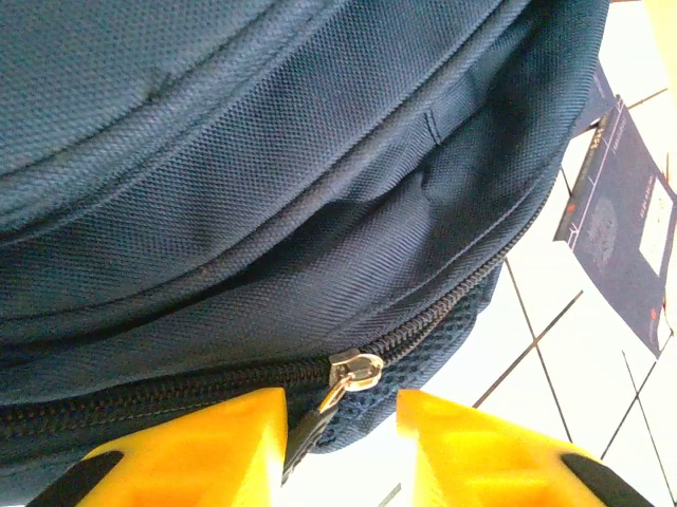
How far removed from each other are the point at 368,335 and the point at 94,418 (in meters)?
0.06

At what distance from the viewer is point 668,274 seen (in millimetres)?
373

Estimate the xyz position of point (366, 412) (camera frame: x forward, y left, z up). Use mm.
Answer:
(121, -9, -45)

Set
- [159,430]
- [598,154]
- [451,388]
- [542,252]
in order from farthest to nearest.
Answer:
[598,154] → [542,252] → [451,388] → [159,430]

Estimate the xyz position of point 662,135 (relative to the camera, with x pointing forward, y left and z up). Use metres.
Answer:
(0.425, -0.335, 0.124)

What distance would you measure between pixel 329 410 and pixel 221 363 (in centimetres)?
3.0

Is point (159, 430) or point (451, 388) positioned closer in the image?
point (159, 430)

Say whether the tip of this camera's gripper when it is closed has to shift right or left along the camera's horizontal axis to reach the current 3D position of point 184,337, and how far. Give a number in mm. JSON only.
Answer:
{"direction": "left", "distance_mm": 34}

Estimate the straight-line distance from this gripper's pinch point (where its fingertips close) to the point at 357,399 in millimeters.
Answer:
22

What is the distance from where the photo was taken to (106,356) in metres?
0.08

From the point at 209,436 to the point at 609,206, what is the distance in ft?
1.12

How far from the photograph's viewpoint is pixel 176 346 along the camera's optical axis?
0.09 m

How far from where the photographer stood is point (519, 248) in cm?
25.1

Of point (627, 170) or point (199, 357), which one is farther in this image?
point (627, 170)

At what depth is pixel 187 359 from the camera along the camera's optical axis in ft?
0.30

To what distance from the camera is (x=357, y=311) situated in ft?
0.34

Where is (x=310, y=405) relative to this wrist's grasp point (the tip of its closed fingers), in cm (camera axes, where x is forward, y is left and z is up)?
(1.3, 0.8, -0.4)

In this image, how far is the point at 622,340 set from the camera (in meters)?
0.31

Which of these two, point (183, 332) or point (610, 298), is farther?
point (610, 298)

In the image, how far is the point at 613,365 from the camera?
298mm

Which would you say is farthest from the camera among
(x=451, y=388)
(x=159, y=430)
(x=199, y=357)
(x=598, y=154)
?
(x=598, y=154)

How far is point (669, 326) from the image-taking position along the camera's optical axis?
0.36 meters

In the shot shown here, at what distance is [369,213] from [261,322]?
37mm

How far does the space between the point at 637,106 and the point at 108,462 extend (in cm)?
49.6

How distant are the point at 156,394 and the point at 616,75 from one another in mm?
455

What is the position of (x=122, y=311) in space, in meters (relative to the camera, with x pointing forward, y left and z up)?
(0.086, 0.044, -0.011)

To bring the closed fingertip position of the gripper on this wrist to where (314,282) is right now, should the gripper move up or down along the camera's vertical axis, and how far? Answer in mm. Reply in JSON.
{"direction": "up", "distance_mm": 28}
